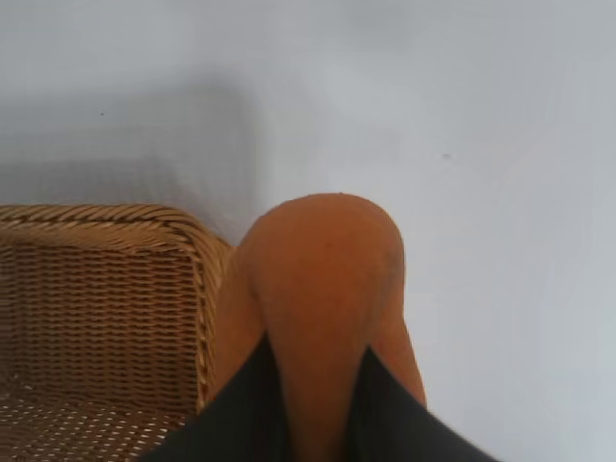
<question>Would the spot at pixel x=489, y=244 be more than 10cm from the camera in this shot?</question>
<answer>yes</answer>
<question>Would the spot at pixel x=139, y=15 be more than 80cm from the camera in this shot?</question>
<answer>no</answer>
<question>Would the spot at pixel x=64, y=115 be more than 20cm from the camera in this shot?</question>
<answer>yes</answer>
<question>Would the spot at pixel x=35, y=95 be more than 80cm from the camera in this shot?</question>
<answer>no</answer>
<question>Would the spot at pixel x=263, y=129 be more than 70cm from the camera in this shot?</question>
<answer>no</answer>
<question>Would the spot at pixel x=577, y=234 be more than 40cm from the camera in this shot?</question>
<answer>no</answer>
